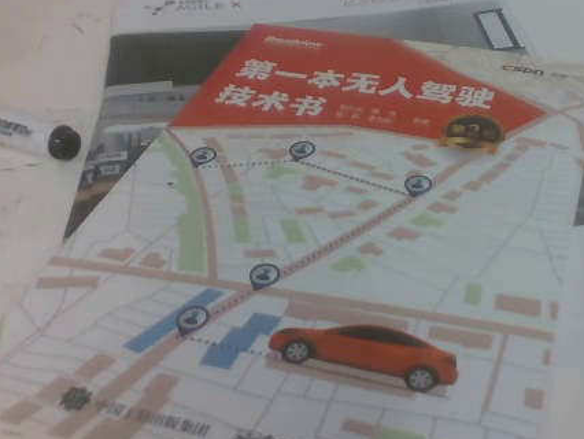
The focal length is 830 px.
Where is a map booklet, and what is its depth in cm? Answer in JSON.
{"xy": [292, 332], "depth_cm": 27.8}
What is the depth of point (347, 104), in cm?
36.8
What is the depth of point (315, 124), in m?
0.360
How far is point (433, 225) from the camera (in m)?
0.315
